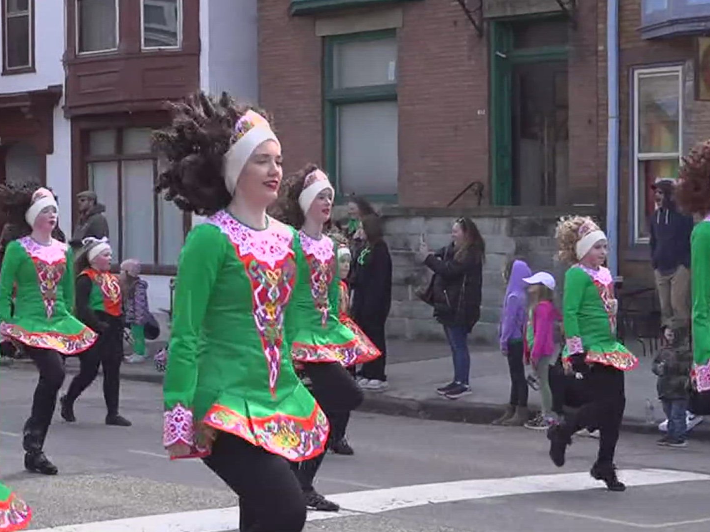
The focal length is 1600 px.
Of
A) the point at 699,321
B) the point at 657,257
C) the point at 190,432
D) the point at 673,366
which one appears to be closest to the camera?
the point at 190,432

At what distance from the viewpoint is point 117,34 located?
26.6 m

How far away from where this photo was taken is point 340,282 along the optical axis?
453 inches

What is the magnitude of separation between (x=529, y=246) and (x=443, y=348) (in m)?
1.69

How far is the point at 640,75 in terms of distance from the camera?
19.8 m

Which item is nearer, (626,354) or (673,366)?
(626,354)

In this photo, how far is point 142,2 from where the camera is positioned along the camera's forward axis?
85.6 ft

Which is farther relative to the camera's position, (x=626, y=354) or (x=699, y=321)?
(x=626, y=354)

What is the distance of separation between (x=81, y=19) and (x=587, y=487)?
18.7 metres

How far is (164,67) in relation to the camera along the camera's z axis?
26.0 m

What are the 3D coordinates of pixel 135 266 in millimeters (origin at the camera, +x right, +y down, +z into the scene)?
(-2629, 9, 19202)

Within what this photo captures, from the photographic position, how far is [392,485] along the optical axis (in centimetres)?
1069

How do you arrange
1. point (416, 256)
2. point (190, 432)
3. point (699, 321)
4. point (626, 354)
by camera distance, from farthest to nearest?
point (416, 256) > point (626, 354) > point (699, 321) > point (190, 432)

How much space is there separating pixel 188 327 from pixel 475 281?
10.1m

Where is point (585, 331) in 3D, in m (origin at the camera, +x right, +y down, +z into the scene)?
(1.53, 0.43, 10.65)

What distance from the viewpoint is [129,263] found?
62.9 feet

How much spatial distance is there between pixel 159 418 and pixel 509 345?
340 centimetres

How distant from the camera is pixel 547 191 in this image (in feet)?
70.8

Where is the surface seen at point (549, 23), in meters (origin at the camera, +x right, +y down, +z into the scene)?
(2.54, -3.17, 20.97)

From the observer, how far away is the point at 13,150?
98.0 feet

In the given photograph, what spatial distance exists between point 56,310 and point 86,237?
8589 mm

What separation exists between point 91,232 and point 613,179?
6.66m
